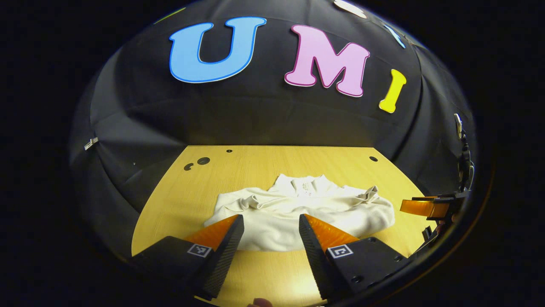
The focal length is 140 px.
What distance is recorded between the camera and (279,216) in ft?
0.978

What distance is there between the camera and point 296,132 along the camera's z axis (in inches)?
22.70

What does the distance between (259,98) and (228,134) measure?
22.8 cm

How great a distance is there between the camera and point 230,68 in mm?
332

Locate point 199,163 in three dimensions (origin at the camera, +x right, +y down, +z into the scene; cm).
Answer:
(-29.7, 3.1, 50.4)

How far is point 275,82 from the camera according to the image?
0.395 metres

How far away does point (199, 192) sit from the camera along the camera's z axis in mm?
372

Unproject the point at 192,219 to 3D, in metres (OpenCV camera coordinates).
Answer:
(-0.208, 0.189, 0.278)

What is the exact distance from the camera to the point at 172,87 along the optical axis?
0.335 m

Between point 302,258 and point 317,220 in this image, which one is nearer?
point 317,220

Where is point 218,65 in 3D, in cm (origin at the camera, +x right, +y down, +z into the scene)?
(-16.6, -32.4, 31.4)

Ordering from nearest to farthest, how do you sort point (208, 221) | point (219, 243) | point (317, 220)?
point (219, 243), point (317, 220), point (208, 221)

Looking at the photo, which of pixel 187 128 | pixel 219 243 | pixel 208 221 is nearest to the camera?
pixel 219 243

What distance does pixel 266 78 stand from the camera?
0.381 meters

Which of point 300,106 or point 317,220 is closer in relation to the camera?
point 317,220

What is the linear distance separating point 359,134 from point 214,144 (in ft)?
2.392

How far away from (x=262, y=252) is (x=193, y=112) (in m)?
0.557

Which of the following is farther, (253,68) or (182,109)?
(182,109)

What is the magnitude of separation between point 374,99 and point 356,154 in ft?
1.116

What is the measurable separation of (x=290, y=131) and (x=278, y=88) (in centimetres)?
21.8

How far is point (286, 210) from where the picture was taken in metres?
0.313

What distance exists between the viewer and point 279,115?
50.6 centimetres

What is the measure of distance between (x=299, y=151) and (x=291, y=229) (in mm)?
430
